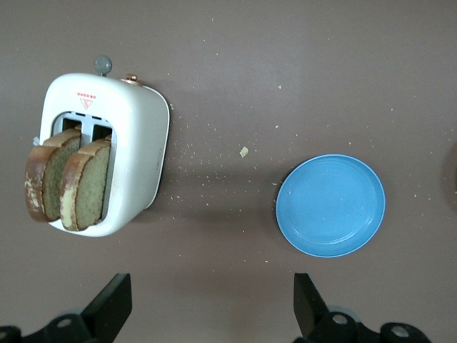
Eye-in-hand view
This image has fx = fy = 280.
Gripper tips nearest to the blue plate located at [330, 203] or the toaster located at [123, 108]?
The nearer one: the toaster.
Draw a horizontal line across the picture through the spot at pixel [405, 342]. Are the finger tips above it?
Yes.
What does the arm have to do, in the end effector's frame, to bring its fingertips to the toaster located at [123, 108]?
You'd move 12.7 cm to the left, 12.9 cm up and 19.7 cm forward.
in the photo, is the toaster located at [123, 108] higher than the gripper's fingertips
Yes.
